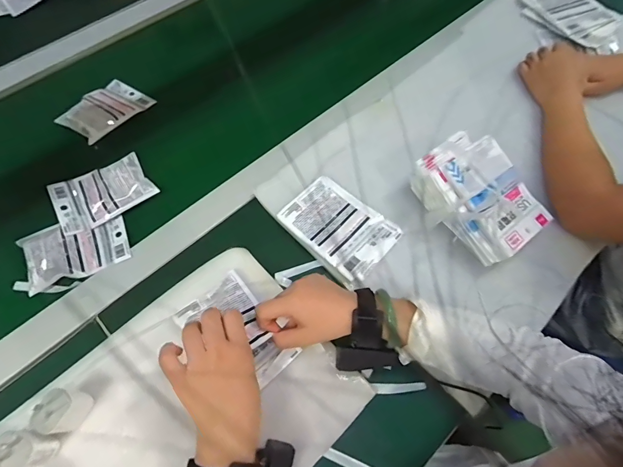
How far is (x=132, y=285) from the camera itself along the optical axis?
1.660 feet

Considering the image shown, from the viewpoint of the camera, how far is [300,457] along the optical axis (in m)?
0.41

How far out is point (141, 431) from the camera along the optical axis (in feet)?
1.39

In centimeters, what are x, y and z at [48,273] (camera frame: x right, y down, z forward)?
(-34.4, 5.2, 49.0)

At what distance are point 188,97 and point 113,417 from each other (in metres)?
0.60

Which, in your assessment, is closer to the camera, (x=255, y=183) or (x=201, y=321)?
(x=201, y=321)

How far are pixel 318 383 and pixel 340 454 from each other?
7.9cm

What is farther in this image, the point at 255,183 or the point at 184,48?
the point at 184,48

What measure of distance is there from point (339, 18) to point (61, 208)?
0.77 metres

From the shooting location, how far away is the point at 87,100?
24.25 inches

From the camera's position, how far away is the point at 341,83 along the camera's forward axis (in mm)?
1032

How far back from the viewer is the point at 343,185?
0.58 metres

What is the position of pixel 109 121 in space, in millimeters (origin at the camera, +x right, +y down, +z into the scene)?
(-329, -183, 611)

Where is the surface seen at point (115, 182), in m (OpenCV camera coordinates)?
(-0.288, -0.075, 0.550)

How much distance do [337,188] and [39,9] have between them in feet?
2.31

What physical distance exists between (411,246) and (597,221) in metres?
0.27

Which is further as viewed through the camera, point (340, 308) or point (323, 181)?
point (323, 181)

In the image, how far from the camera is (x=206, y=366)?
36.7cm

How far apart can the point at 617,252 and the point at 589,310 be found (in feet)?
0.38

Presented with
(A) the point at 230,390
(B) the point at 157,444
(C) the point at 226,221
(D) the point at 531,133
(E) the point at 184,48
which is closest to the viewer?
(A) the point at 230,390

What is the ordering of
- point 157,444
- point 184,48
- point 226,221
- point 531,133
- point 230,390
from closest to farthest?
point 230,390, point 157,444, point 226,221, point 531,133, point 184,48

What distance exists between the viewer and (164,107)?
2.510 ft

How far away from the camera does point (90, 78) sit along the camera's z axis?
719mm
